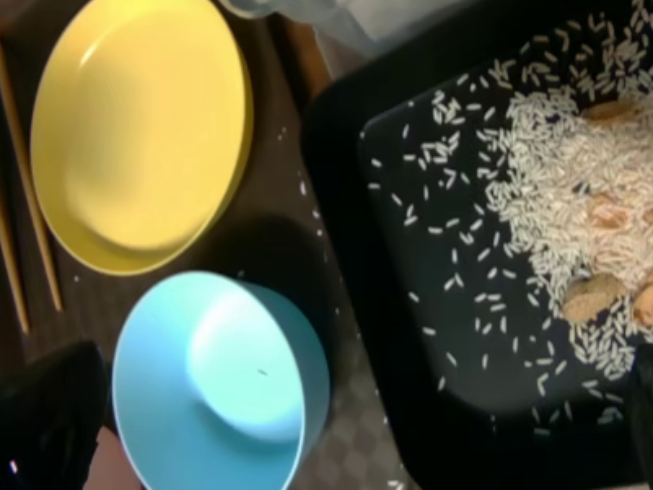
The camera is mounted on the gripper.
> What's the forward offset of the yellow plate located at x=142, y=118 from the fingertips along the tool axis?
approximately 10.1 inches
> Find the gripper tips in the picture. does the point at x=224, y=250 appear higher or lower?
higher
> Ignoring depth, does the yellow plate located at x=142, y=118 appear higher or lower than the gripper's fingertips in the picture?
higher
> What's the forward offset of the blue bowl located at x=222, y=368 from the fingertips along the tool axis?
approximately 6.2 inches
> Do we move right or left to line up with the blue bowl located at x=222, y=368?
left
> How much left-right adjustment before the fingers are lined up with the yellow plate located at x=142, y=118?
left 5.6 inches
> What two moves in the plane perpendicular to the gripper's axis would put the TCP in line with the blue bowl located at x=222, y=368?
left 3.1 inches and down 5.6 inches
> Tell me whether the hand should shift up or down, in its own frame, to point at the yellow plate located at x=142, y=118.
down
